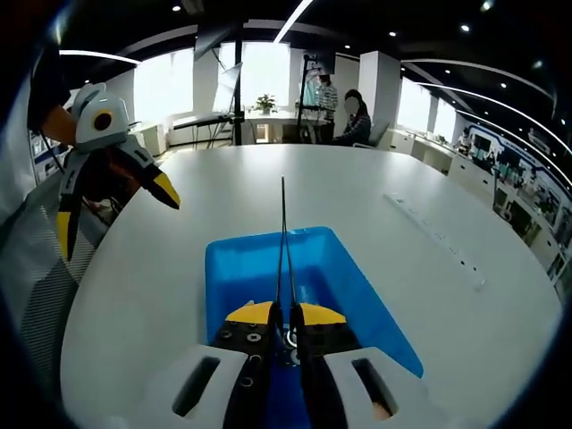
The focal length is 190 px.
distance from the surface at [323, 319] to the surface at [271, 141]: 138.1 inches
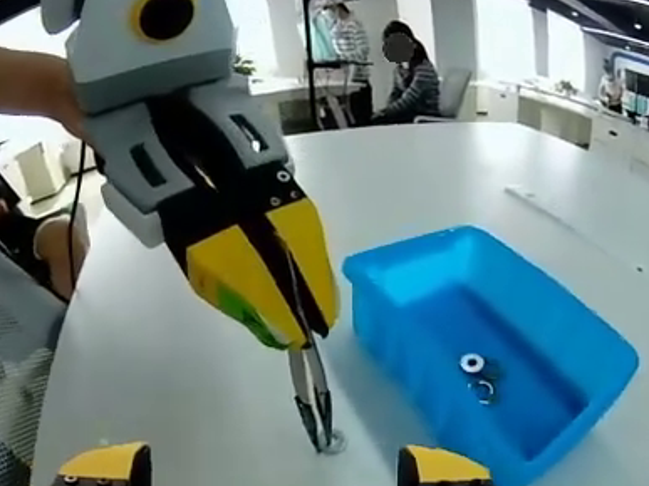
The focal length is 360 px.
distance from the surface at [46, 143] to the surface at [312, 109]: 125.7 inches
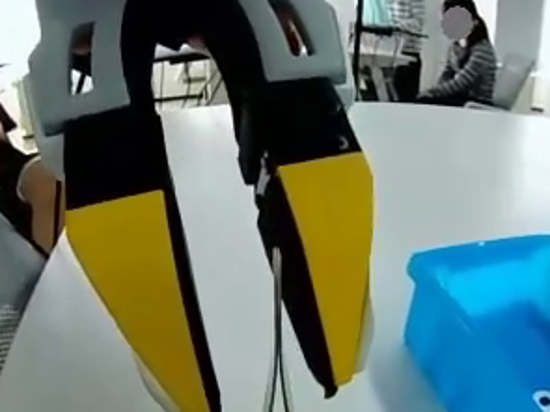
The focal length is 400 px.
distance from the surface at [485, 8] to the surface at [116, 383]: 171.4 inches
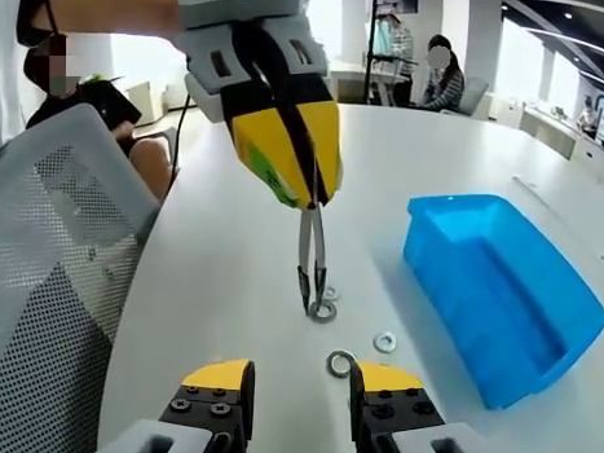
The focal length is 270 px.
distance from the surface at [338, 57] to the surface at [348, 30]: 18.4 inches
